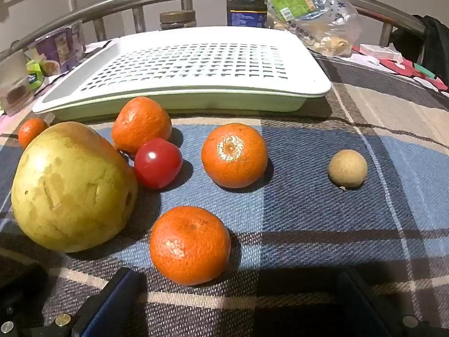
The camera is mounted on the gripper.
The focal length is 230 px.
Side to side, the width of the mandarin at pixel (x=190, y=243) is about 3.5cm.
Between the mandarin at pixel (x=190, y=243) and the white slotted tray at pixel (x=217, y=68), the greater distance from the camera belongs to the white slotted tray.
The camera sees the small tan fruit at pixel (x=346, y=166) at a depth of 13.5cm.
